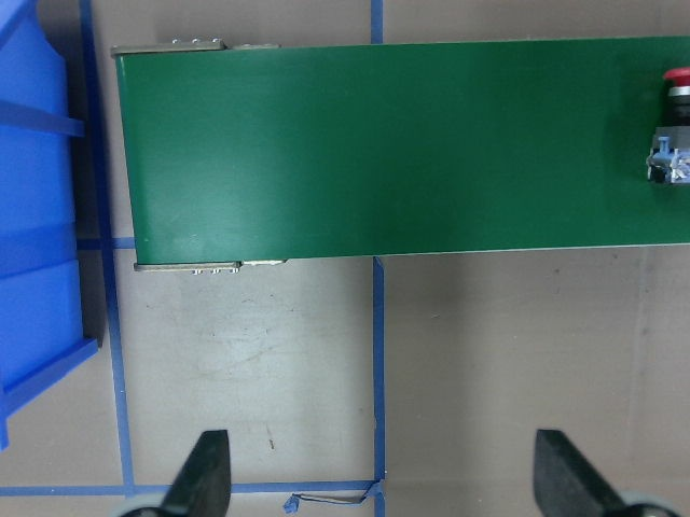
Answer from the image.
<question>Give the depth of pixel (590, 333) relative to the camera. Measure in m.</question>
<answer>around 0.456 m</answer>
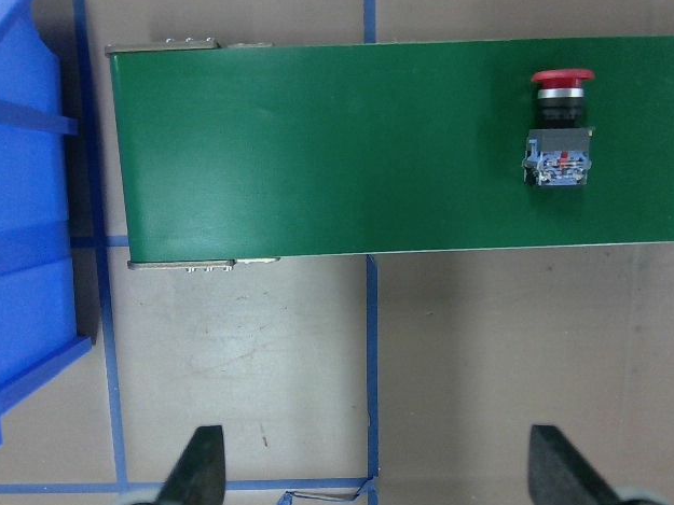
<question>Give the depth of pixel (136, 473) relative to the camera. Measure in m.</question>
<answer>around 0.473 m</answer>
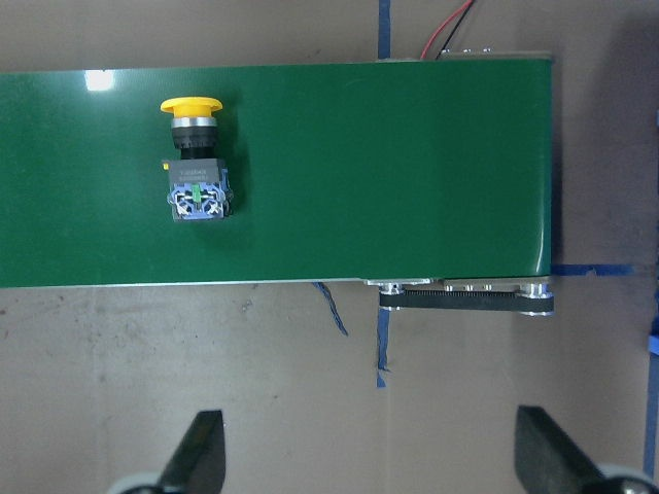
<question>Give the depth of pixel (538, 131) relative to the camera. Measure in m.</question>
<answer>around 0.335 m</answer>
